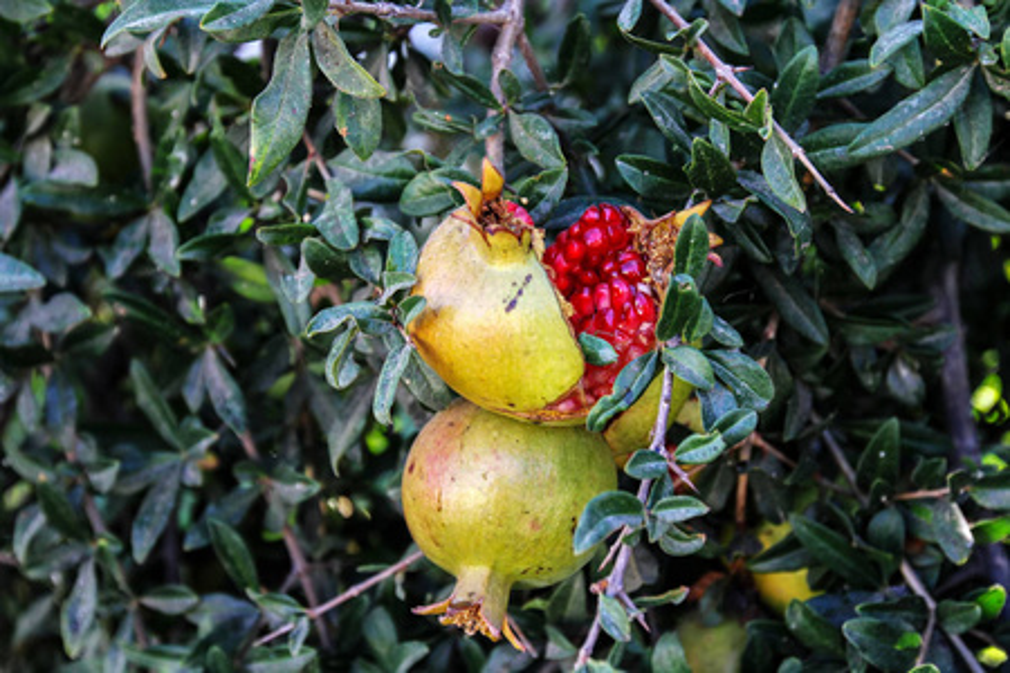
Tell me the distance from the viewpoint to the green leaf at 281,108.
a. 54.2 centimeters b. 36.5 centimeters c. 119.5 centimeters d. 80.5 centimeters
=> a.
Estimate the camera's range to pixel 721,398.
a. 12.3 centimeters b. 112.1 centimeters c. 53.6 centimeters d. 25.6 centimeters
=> c.
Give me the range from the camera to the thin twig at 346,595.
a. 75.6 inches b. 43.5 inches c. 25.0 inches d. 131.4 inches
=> c.
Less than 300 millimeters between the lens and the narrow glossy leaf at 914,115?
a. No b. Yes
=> a.
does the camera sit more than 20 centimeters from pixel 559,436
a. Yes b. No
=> a.
